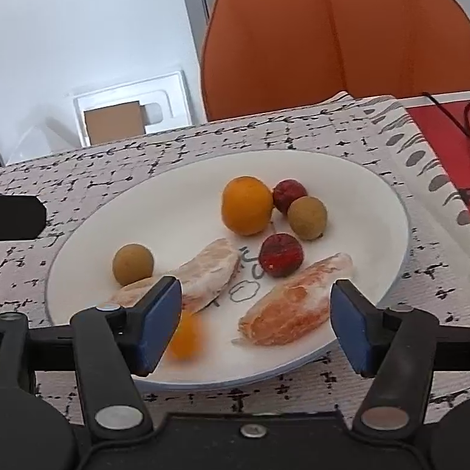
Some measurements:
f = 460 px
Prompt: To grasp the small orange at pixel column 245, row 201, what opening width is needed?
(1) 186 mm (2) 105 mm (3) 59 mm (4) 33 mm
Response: (4) 33 mm

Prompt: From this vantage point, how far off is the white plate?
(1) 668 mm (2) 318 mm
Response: (2) 318 mm

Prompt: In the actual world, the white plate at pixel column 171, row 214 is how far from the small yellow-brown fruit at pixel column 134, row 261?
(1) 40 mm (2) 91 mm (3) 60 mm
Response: (3) 60 mm

